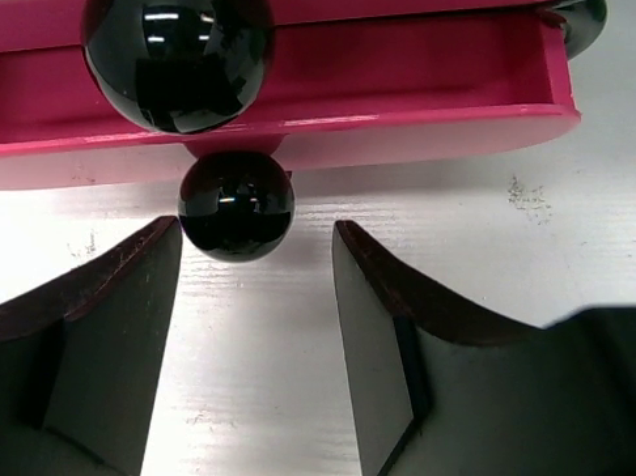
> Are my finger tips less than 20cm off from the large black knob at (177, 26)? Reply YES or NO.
YES.
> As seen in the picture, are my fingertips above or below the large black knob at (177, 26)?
Below.
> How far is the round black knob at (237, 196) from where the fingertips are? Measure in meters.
Roughly 0.031m.
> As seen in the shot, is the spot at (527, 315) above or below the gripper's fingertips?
Below.
